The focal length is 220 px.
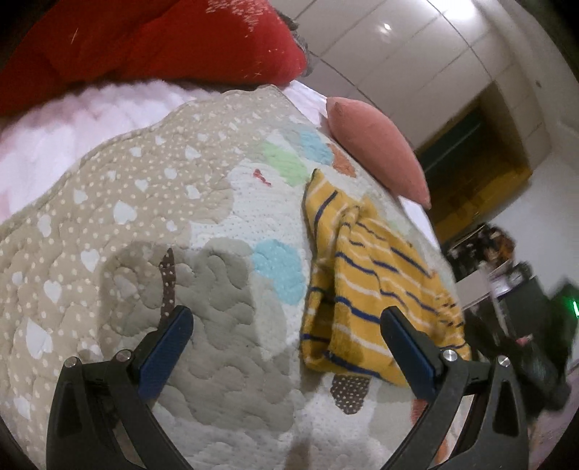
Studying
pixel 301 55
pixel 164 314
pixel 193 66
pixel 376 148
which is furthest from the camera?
pixel 301 55

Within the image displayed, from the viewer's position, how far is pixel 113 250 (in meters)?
0.098

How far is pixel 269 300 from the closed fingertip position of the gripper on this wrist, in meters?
0.029

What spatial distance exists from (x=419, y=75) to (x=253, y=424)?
2.412 m

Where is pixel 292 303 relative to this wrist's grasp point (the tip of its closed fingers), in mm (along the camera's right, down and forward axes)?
(5, 13, 38)

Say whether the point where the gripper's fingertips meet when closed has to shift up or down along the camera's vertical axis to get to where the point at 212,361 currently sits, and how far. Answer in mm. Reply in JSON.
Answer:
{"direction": "down", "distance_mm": 30}

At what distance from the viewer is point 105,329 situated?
0.075 meters

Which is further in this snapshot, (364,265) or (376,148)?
(376,148)

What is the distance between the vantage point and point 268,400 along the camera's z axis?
106 millimetres

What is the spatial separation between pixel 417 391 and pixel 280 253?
0.490ft

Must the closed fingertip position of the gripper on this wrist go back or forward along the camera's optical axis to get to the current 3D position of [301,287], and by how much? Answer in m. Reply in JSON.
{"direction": "forward", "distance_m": 0.054}

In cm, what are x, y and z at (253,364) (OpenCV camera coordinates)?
(-2.0, 7.3, 11.7)

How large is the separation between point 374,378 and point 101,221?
25.5cm

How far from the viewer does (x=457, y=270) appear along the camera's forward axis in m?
1.920

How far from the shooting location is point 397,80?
57.30 inches

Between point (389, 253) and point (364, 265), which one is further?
point (389, 253)

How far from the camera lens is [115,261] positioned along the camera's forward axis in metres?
0.096

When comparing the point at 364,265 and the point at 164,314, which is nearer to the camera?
the point at 164,314

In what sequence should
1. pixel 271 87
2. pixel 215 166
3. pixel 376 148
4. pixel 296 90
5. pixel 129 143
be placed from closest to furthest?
pixel 129 143, pixel 215 166, pixel 271 87, pixel 376 148, pixel 296 90

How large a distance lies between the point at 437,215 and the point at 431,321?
10.002ft

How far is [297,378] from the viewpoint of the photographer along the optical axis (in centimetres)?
12.9

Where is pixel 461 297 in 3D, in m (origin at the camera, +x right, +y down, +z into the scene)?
(1.528, 0.486, 1.472)

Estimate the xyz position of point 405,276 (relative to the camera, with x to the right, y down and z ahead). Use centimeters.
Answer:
(14.6, 4.3, 24.6)

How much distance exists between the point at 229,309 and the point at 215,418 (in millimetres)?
68

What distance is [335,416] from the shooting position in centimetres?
12.4

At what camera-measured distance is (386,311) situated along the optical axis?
4.01 inches

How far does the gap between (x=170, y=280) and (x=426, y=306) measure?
0.921ft
